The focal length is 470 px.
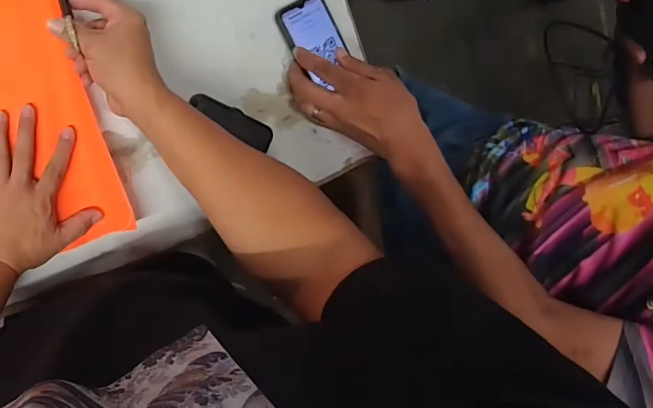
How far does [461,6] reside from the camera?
1710mm

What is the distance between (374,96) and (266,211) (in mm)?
179

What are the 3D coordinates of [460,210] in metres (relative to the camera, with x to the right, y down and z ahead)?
(0.139, 0.011, 0.467)

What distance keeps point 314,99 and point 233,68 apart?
10.2cm

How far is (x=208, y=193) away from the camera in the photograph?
379mm

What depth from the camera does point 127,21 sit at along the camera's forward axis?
373 millimetres

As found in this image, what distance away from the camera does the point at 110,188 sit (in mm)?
432

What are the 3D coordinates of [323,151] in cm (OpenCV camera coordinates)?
(-0.4, -6.5, 58.5)

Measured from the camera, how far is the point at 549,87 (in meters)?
2.138

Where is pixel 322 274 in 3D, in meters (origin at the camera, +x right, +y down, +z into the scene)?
(-0.001, 0.054, 0.358)

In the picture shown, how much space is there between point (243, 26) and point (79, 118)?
0.216m

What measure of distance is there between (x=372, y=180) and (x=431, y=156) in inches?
7.34

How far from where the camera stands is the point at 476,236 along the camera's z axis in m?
0.457

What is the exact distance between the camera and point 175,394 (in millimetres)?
230

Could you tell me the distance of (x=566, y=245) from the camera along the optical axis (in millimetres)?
492

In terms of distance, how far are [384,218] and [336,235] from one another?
0.314 meters

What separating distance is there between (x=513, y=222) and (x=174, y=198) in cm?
41.0

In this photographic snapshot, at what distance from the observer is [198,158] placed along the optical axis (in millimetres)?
374
